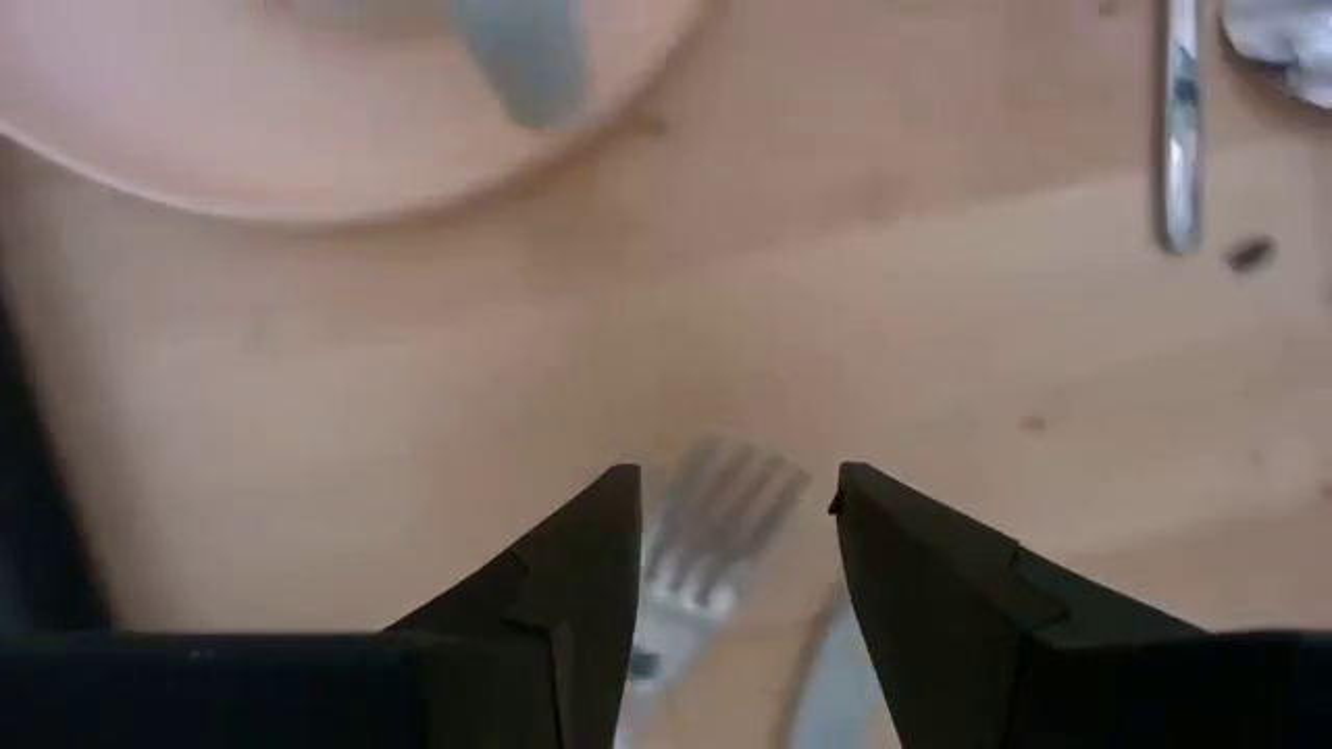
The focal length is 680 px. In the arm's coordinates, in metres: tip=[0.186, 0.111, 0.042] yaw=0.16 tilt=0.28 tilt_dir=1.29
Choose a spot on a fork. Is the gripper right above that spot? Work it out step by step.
Fork: pixel (704, 546)
Going straight down, the gripper lands at: (687, 439)
Gap right in the picture ~ 0.005 m
Gap up in the picture ~ -0.026 m
Picture right, in the arm's axes = (cos(yaw), sin(yaw)) = (cos(0.16), sin(0.16)) = (0.987, 0.159)
Picture up, in the arm's axes = (-sin(yaw), cos(yaw)) = (-0.159, 0.987)
Move = gap right * picture right + gap up * picture up = 0.005 * (0.987, 0.159) + (-0.026) * (-0.159, 0.987) = (0.009, -0.025) m
Target = tip + move = (0.186, 0.111) + (0.009, -0.025) = (0.195, 0.086) m
Distance to move = sqrt(0.009**2 + (-0.025)**2) = 0.027 m
Lined up (within 0.02 m)? 0.027 >= 0.02, so no
